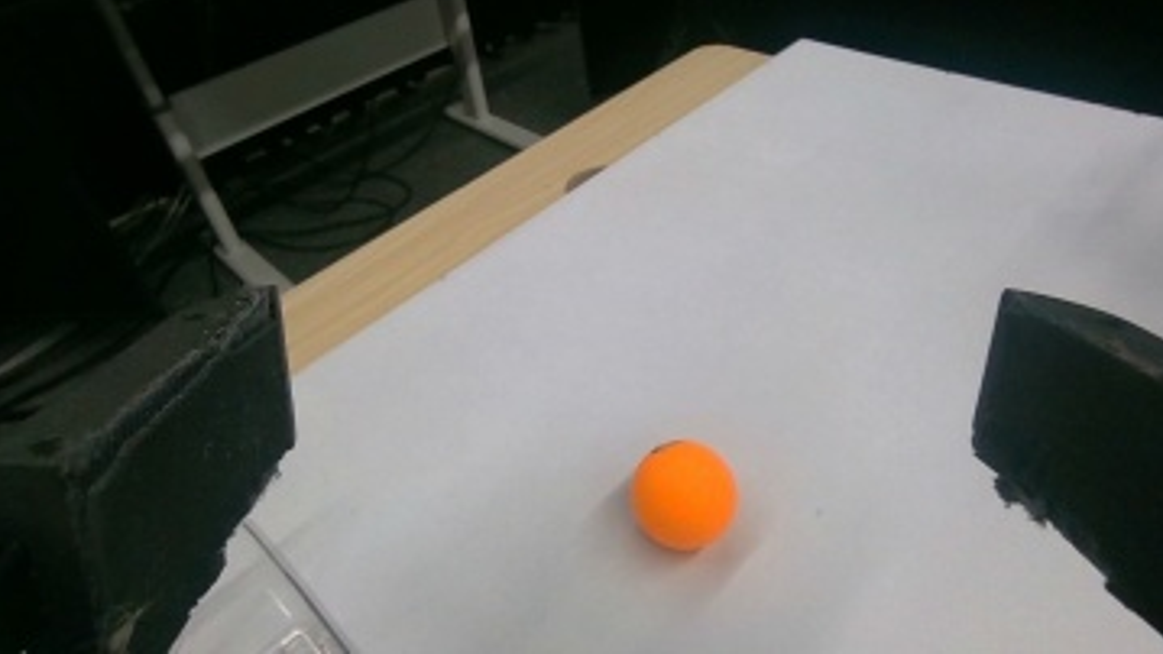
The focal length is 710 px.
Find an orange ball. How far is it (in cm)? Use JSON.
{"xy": [681, 484], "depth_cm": 26.0}
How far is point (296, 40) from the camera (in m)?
1.698
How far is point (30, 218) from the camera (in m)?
1.141
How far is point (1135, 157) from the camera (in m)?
0.431
